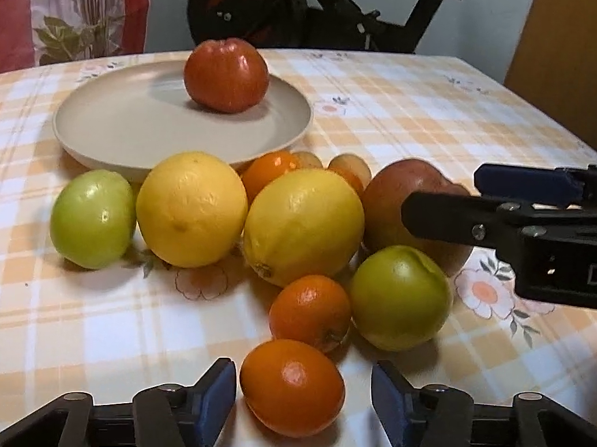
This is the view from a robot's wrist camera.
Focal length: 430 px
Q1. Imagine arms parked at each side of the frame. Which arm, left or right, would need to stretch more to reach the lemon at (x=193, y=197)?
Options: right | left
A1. right

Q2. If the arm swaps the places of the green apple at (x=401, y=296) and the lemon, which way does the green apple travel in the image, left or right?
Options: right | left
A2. left

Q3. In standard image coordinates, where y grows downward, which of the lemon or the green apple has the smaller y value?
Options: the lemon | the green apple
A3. the lemon

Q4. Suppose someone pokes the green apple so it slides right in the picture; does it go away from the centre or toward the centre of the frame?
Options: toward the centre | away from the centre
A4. away from the centre

